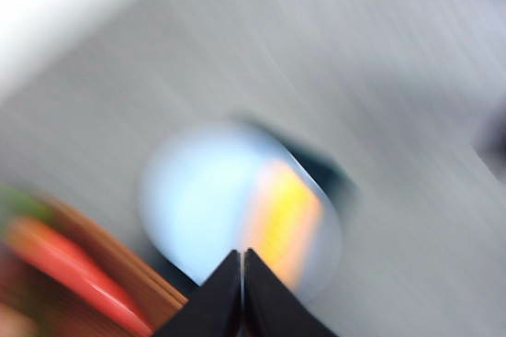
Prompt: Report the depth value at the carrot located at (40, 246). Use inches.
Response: about 16.1 inches

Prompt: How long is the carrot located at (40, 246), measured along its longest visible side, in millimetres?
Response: about 163 millimetres

